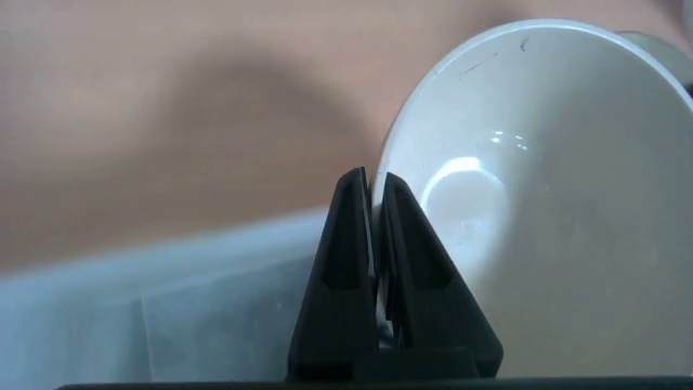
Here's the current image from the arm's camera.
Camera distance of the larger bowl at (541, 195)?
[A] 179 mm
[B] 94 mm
A

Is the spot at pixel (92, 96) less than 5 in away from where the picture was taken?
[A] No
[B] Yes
A

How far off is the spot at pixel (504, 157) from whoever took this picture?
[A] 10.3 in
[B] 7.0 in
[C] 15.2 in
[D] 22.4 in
B

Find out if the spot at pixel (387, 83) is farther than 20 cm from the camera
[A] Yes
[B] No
A

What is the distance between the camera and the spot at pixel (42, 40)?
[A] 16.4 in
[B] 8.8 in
B

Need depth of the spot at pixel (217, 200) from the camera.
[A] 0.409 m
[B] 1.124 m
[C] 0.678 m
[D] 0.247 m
D

